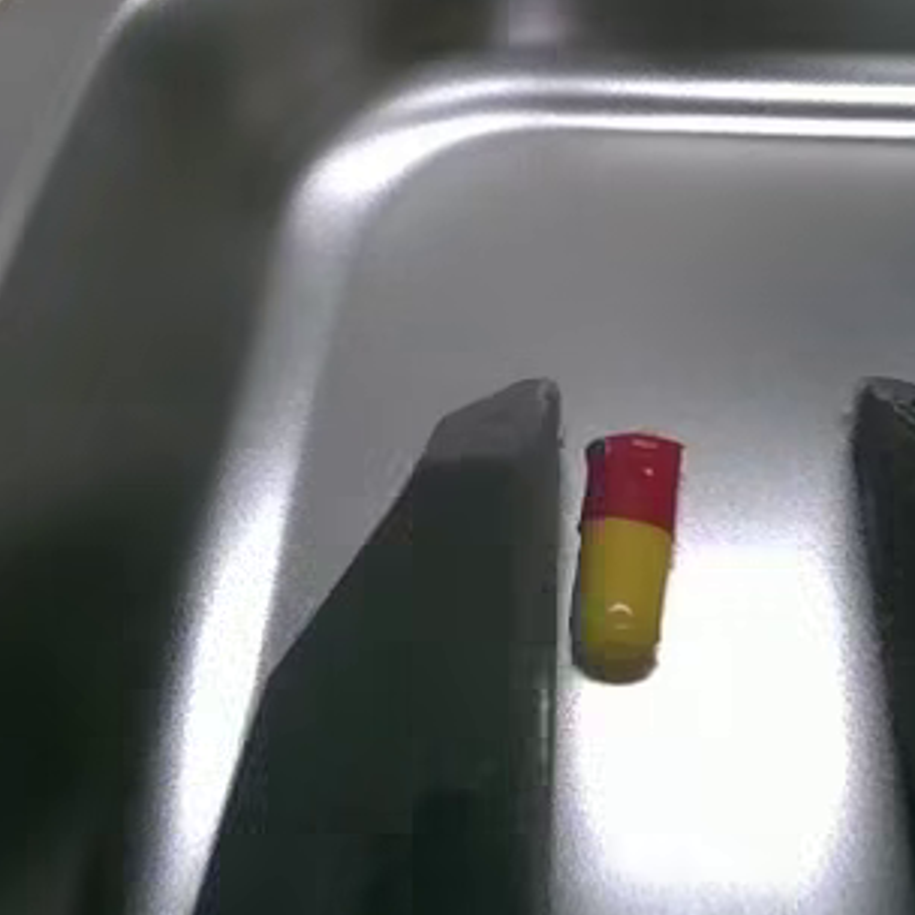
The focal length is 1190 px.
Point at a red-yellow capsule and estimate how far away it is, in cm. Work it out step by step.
Pixel: (627, 516)
Edge pixels: (612, 678), (637, 436)
Size in the image = sqrt((637 - 612)^2 + (678 - 436)^2) = 243 px
Real size ≈ 1.9 cm
Distance from the camera = focal length * real size / size in the image = 1190 * 1.9 / 243 = 9.3 cm
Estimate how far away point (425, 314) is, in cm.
11.5
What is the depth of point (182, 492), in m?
0.10
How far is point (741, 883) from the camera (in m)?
0.09
